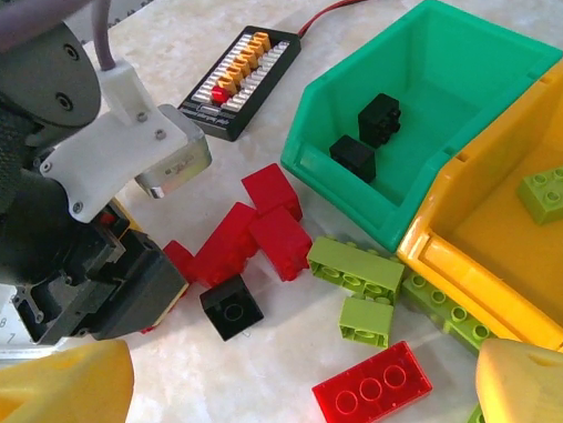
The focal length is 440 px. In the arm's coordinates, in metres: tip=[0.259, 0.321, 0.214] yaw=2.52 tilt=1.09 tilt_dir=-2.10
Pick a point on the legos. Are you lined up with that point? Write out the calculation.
Legos: at (375, 390)
Where the gripper would land if lowered straight down: below the picture
Error right in the picture ≈ 0.012 m
Error up in the picture ≈ 0.033 m
Picture right, in the arm's axes = (cos(yaw), sin(yaw)) = (cos(2.52), sin(2.52)) = (-0.813, 0.582)
Picture up, in the arm's axes = (-sin(yaw), cos(yaw)) = (-0.582, -0.813)
Move = error right × picture right + error up × picture up = 0.012 × (-0.813, 0.582) + 0.033 × (-0.582, -0.813) = (-0.029, -0.020) m
Target = tip + move = (0.259, 0.321) + (-0.029, -0.020) = (0.230, 0.301) m
Distance to move = √((-0.029)² + (-0.020)²) = 0.035 m
Lined up (within 0.02 m)? 0.035 ≥ 0.02, so no
